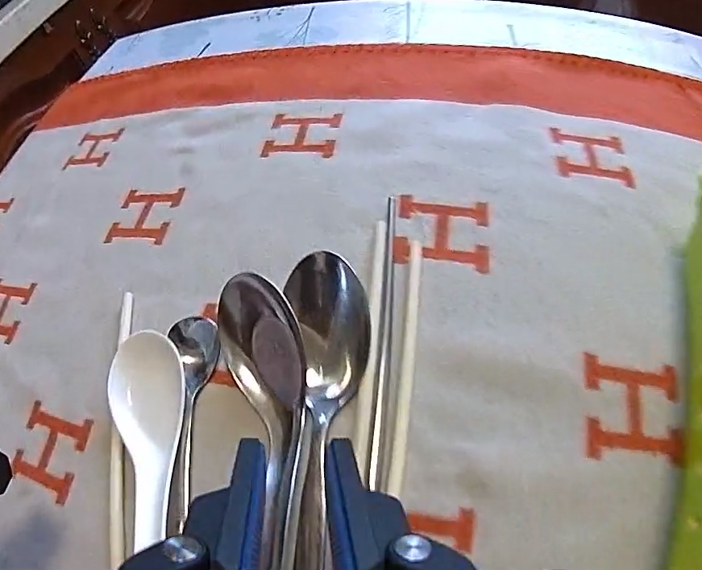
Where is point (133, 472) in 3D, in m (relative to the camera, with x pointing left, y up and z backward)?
(0.093, -0.081, -0.187)

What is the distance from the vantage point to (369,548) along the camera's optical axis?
0.256 feet

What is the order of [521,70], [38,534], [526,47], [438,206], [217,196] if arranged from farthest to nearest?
1. [526,47]
2. [521,70]
3. [217,196]
4. [438,206]
5. [38,534]

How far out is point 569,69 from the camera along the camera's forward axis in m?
0.302

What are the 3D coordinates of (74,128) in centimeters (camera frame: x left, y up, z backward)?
(23.4, 14.2, -36.2)

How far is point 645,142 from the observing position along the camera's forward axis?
0.254 metres

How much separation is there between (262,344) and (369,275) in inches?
2.43

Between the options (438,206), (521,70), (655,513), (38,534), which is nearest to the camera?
(655,513)

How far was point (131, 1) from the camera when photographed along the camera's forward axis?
1.975ft

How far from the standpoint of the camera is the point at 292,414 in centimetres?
18.1

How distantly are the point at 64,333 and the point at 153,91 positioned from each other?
0.231 metres

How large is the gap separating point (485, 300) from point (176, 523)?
161mm

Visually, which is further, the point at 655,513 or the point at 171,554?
the point at 655,513

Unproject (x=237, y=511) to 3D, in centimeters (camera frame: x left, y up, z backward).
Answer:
(2.2, -4.4, -8.7)

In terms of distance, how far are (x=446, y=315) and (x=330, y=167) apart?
0.114m

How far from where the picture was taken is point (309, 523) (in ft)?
0.537

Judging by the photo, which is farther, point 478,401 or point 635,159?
point 635,159

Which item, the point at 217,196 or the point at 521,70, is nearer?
the point at 217,196

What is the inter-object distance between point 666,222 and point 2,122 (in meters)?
0.602

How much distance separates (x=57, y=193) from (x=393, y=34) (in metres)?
0.289

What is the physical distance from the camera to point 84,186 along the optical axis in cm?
30.9

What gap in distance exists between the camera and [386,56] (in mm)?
335

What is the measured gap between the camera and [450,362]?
19.7 cm
